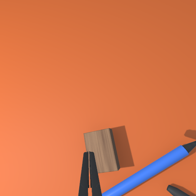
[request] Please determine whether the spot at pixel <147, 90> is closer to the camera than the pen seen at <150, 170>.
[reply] no
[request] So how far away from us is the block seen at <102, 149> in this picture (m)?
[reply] 0.173 meters
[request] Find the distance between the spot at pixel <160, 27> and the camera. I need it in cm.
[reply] 21.3 centimeters
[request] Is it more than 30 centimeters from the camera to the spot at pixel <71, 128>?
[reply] no
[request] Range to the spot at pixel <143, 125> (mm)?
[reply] 186 millimeters
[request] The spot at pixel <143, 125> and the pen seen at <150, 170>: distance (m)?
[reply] 0.047 meters
